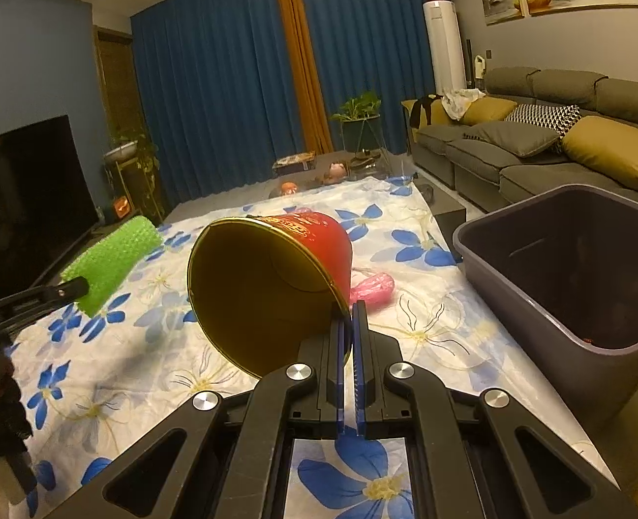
Operator: How far off is the surface at (x=574, y=67) from whoever took this picture? Answer in metres. Number only.
Robot: 1.21
Operator: Answer this for the image: the surface at (x=404, y=159) closer to the camera than the surface at (x=202, y=262)? (Y/N)
Robot: N
Operator: What's the depth to the surface at (x=484, y=294)? Answer in metres. Number only.
Robot: 0.26
Operator: Depth of the surface at (x=554, y=90) from the viewer? Answer in metres. Number only.
Robot: 1.35
Operator: Where along the depth axis is the surface at (x=602, y=314), counting from the camera? Answer in metres. Number only.
Robot: 0.28
